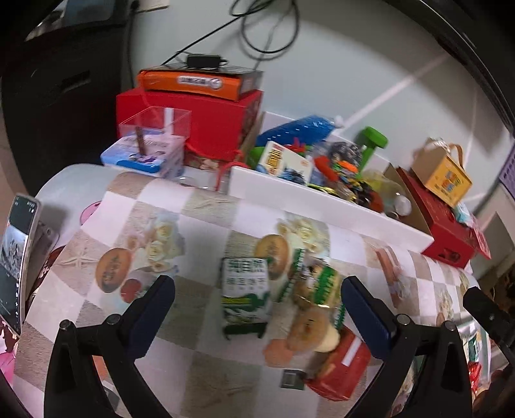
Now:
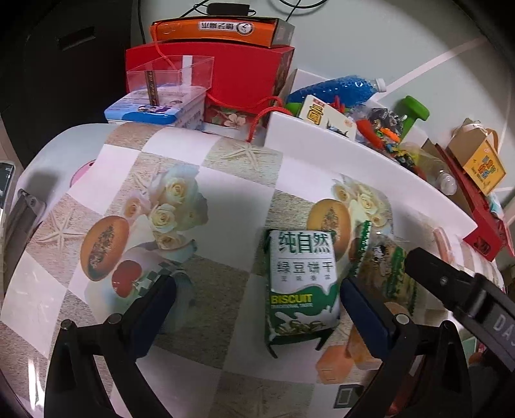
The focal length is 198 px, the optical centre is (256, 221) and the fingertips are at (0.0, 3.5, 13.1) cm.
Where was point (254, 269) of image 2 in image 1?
[215, 284]
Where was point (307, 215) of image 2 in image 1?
[254, 247]
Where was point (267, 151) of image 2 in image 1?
[227, 199]
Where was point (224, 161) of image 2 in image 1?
[195, 210]
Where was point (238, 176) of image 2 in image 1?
[205, 220]
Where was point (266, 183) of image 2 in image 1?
[224, 225]
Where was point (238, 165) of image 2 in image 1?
[205, 212]
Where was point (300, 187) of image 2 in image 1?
[250, 226]
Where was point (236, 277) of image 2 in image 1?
[204, 289]
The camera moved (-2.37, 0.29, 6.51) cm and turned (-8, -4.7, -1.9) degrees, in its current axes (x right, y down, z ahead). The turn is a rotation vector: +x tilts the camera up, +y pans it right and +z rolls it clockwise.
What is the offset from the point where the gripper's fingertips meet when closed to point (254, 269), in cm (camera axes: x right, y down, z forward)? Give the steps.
Same point in image 1: (215, 284)
Lens distortion: small
Without the rotation = (215, 284) rotated by (8, 4.7, 1.9) degrees = (231, 253)
Disparity in x = 231 - 254 = -23 px
Pixels from centre = 231 - 256 = -25 px
Depth = (focal length · move right - pixels from centre · move ahead) / disparity = (198 · (-2.37) - (-25) · 6.51) / (-23) = (-469.26 - (-162.75)) / (-23) = -306.51 / (-23) = 13.3 cm
Right of the camera = (x - centre x) · depth / focal length = (254 - 256) · 13.3 / 198 = -0.1 cm
Down from the camera = (y - centre y) · depth / focal length = (269 - 221) · 13.3 / 198 = 3.2 cm
Offset = (right, down, depth) - fingertips = (-0.1, 3.2, 13.3) - (0.0, 3.5, 13.1) = (-0.1, -0.3, 0.2) cm
Would closing now pinch that exact spot? yes
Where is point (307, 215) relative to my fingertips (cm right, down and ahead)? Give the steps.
Same point in image 1: (254, 247)
Lens distortion: small
Without the rotation = (254, 247) rotated by (8, 4.7, 1.9) degrees = (270, 219)
Disparity in x = 270 - 307 = -37 px
Pixels from centre = 270 - 256 = 14 px
Depth = (focal length · move right - pixels from centre · move ahead) / disparity = (198 · (-2.37) - 14 · 6.51) / (-37) = (-469.26 - 91.14) / (-37) = -560.4 / (-37) = 15.1 cm
Right of the camera = (x - centre x) · depth / focal length = (307 - 256) · 15.1 / 198 = 3.9 cm
Down from the camera = (y - centre y) · depth / focal length = (215 - 221) · 15.1 / 198 = -0.5 cm
Offset = (right, down, depth) - fingertips = (3.9, -0.5, 15.1) - (0.0, 3.5, 13.1) = (3.9, -4.0, 2.0) cm
Would closing now pinch that exact spot? no
